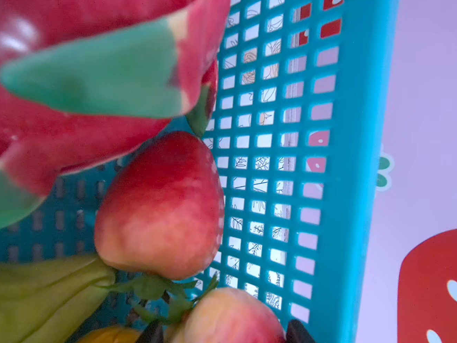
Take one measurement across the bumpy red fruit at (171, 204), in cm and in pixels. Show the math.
Actual span ≈ 5.4 cm
Edges: (107, 192), (223, 214)
Span in the image = √((223 - 107)² + (214 - 192)²) = 118 px
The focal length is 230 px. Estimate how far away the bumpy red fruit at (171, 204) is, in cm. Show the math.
Distance from the camera = focal length · actual span / span in the image = 230 · 5.4 / 118 = 10.5 cm
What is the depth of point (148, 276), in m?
0.105
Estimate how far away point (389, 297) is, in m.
0.216
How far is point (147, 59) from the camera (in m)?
0.049
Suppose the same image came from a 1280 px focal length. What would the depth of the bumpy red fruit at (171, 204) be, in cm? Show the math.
Distance from the camera = focal length · actual span / span in the image = 1280 · 5.4 / 118 = 58.6 cm
